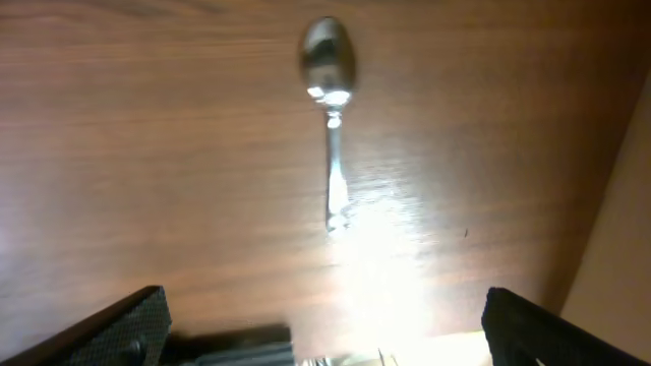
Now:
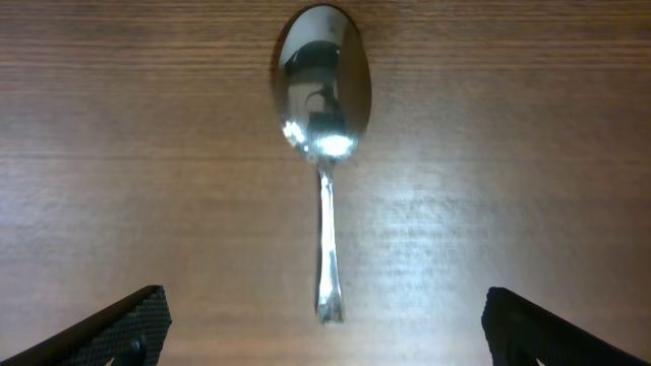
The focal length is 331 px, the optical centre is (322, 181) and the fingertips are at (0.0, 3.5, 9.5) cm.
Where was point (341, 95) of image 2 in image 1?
[339, 69]
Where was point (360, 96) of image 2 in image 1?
[349, 68]
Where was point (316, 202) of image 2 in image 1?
[322, 139]
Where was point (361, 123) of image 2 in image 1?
[353, 83]
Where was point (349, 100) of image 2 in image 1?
[344, 70]
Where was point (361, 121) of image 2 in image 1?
[353, 82]
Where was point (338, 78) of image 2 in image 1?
[338, 60]
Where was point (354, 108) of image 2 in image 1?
[347, 75]
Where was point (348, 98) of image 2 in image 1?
[344, 69]
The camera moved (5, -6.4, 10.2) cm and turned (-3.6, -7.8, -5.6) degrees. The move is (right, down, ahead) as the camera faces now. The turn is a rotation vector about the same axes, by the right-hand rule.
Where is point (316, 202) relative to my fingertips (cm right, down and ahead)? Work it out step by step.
Same point in image 1: (322, 139)
Lens distortion: small
Corrected for the turn = (322, 139) rotated by (3.6, 7.8, 5.6) degrees = (373, 120)
Shift in y = 120 - 202 = -82 px
Pixels from centre = 120 - 181 = -61 px
Depth = (focal length * move down - pixels from centre * move ahead) / shift = (331 * (-6.4) - (-61) * 10.2) / (-82) = (-2118.4 - (-622.2)) / (-82) = -1496.2 / (-82) = 18.2 cm
Right of the camera = (x - centre x) * depth / focal length = (316 - 322) * 18.2 / 331 = -0.3 cm
Down from the camera = (y - centre y) * depth / focal length = (202 - 181) * 18.2 / 331 = 1.2 cm
From the fingertips = (right, down, depth) - fingertips = (-0.3, 1.2, 18.2) - (0.0, 3.5, 9.5) = (-0.3, -2.3, 8.7) cm
Would the fingertips close on that exact spot? no
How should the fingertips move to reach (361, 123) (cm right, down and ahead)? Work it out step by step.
Same point in image 1: (353, 83)
Lens distortion: small
Corrected for the turn = (353, 83) rotated by (3.6, 7.8, 5.6) degrees = (411, 63)
Shift in y = 63 - 123 = -60 px
Pixels from centre = 63 - 181 = -118 px
Depth = (focal length * move down - pixels from centre * move ahead) / shift = (331 * (-6.4) - (-118) * 10.2) / (-60) = (-2118.4 - (-1203.6)) / (-60) = -914.8 / (-60) = 15.2 cm
Right of the camera = (x - centre x) * depth / focal length = (361 - 322) * 15.2 / 331 = 1.8 cm
Down from the camera = (y - centre y) * depth / focal length = (123 - 181) * 15.2 / 331 = -2.7 cm
From the fingertips = (right, down, depth) - fingertips = (1.8, -2.7, 15.2) - (0.0, 3.5, 9.5) = (1.8, -6.2, 5.7) cm
Would the fingertips close on that exact spot? no
